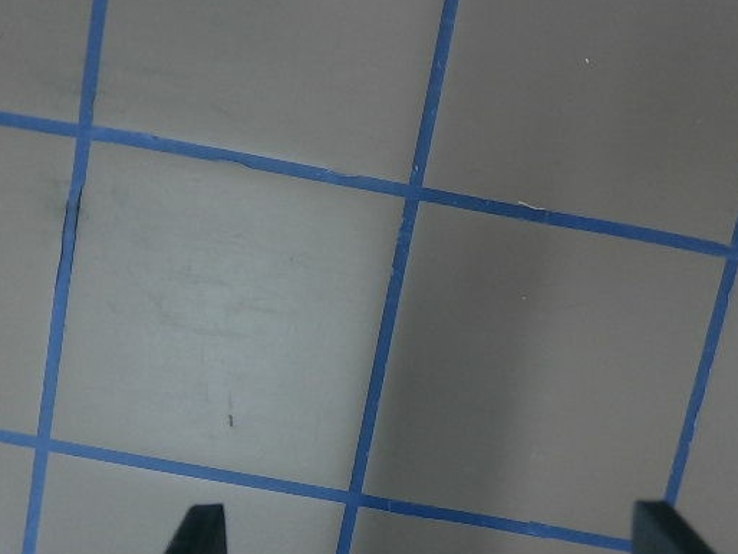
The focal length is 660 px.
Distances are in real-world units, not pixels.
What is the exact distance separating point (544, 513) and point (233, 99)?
0.388 metres

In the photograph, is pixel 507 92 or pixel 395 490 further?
pixel 395 490

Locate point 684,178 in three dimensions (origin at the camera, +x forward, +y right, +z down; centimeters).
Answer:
(47.9, 22.8, -7.1)

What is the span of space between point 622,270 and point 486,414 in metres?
0.147

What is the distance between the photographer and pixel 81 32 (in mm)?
468

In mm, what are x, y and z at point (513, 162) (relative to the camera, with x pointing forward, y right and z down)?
(478, 104, -82)

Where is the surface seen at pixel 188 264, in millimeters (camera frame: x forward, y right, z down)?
(489, -132, -9)

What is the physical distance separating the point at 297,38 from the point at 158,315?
0.225 meters

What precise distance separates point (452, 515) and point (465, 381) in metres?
0.108

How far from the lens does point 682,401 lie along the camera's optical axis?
50.0cm

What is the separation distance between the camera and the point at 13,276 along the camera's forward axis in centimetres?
49.0

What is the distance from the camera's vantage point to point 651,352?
19.50 inches

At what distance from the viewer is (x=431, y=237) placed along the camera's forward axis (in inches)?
19.10

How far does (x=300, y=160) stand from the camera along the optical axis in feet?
1.571

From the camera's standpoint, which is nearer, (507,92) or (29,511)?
(507,92)

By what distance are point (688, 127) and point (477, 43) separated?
16.3 centimetres

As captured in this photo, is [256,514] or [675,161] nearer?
[675,161]

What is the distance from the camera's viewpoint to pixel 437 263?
488 millimetres

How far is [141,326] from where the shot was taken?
495 mm

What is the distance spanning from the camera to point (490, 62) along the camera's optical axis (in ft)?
1.539

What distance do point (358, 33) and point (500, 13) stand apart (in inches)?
3.96
